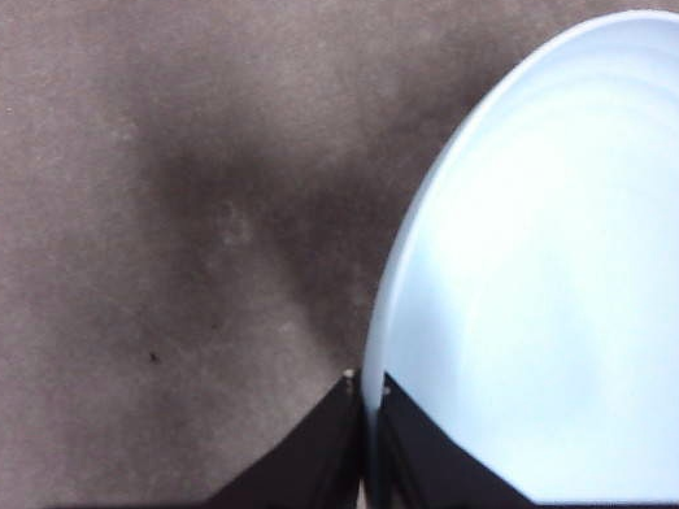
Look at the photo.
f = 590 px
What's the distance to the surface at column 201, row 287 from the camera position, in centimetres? 28cm
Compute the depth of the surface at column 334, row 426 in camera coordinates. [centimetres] 10cm
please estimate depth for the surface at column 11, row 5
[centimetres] 31cm
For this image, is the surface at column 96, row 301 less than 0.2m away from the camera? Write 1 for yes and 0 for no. 0
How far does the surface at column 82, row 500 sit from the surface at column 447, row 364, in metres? 0.18m
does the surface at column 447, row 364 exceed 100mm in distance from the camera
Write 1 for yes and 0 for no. 1
